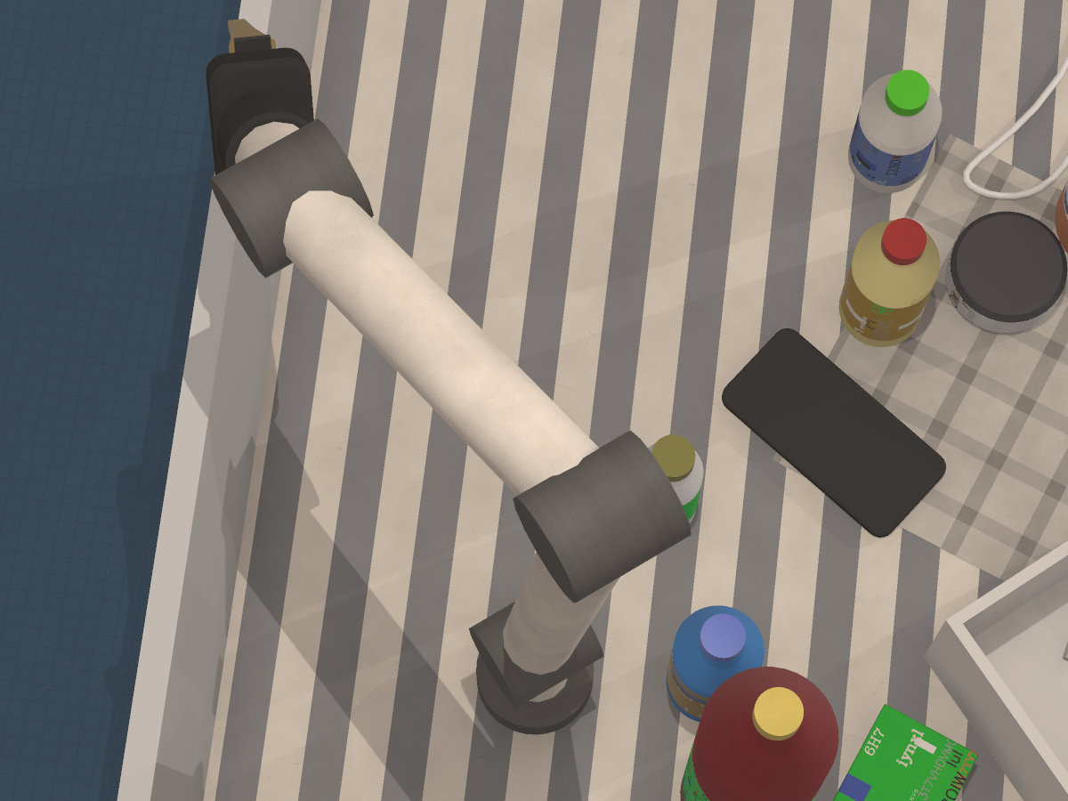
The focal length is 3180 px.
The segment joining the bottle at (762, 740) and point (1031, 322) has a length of 50 centimetres.
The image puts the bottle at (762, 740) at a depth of 195 centimetres.
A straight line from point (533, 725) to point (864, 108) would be 50 centimetres long.
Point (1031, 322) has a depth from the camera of 230 centimetres.
